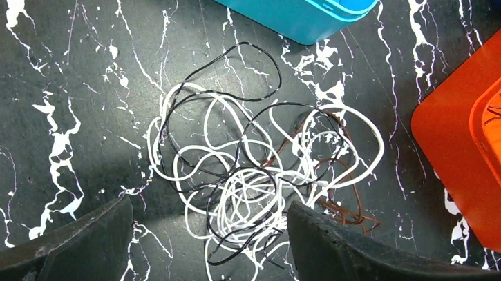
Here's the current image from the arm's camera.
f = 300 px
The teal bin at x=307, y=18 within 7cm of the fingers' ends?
no
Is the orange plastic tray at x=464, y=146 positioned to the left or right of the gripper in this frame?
Right, that's it.
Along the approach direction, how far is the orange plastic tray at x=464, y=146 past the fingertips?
8.1cm more.
